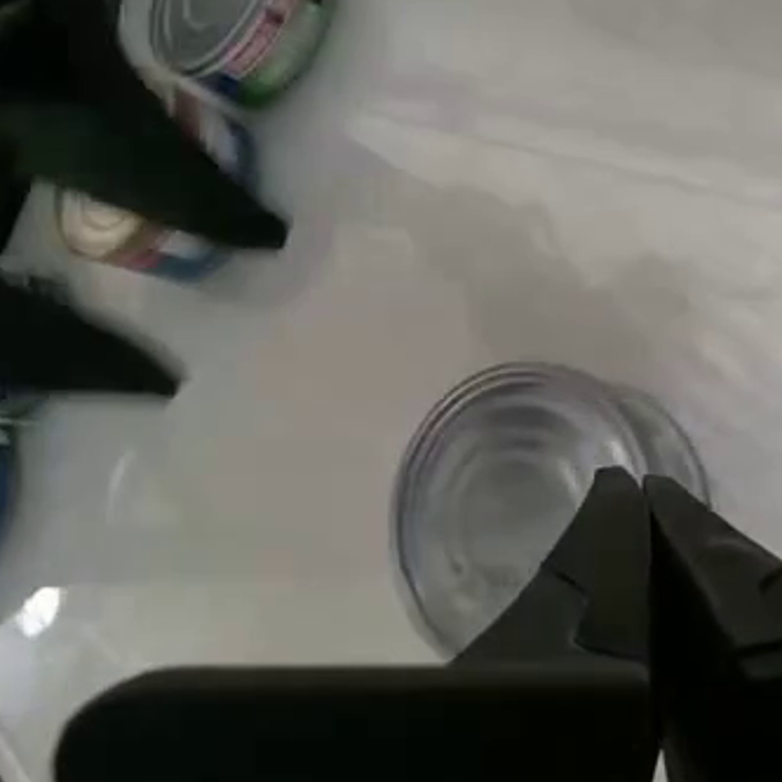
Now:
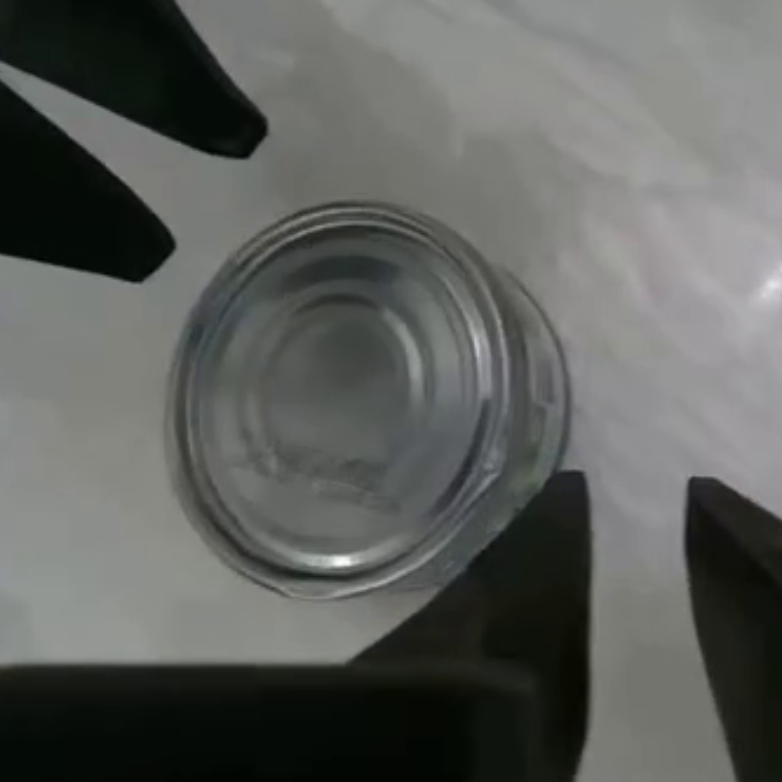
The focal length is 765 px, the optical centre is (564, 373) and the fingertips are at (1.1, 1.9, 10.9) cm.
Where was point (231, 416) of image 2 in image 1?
[442, 556]
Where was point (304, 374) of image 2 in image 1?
[491, 511]
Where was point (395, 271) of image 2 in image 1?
[544, 413]
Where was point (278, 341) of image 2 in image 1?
[465, 489]
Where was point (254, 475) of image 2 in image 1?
[470, 596]
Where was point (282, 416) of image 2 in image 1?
[481, 547]
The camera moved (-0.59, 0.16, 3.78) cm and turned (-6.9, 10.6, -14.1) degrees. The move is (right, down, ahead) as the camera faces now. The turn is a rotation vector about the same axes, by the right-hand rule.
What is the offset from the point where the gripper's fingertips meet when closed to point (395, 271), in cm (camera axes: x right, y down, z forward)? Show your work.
Match in image 1: (544, 413)
Lens distortion: small
Corrected for the turn = (544, 413) rotated by (6.9, -10.6, 14.1) degrees = (403, 297)
Parallax in y = 297 - 271 = 26 px
Pixels from centre = 297 - 373 = -76 px
Depth = (focal length * move down - pixels from centre * move ahead) / parallax = (765 * 0.16 - (-76) * 3.78) / 26 = (122.4 - (-287.28)) / 26 = 409.68 / 26 = 15.8 cm
Right of the camera = (x - centre x) * depth / focal length = (395 - 564) * 15.8 / 765 = -3.5 cm
Down from the camera = (y - centre y) * depth / focal length = (271 - 373) * 15.8 / 765 = -2.1 cm
From the fingertips = (right, down, depth) - fingertips = (-3.5, -2.1, 15.8) - (1.1, 1.9, 10.9) = (-4.6, -4.0, 4.9) cm
Would the fingertips close on that exact spot? no
